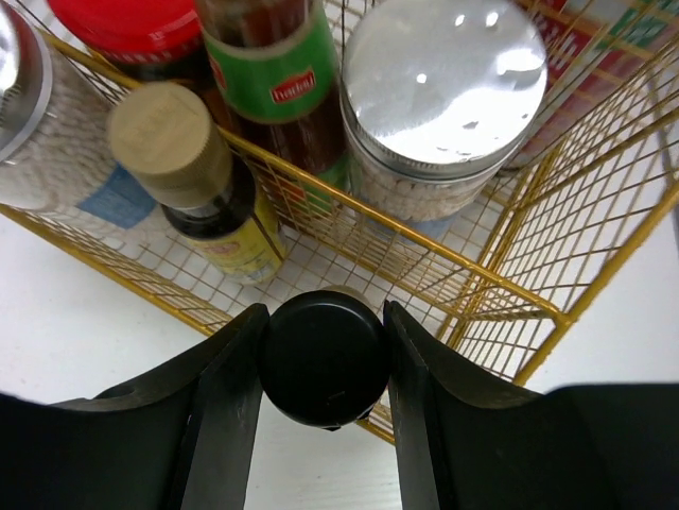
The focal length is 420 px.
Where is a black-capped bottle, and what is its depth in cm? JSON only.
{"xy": [324, 356], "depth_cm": 12.4}
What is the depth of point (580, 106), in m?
0.166
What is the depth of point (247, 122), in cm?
14.2
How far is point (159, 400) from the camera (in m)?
0.067
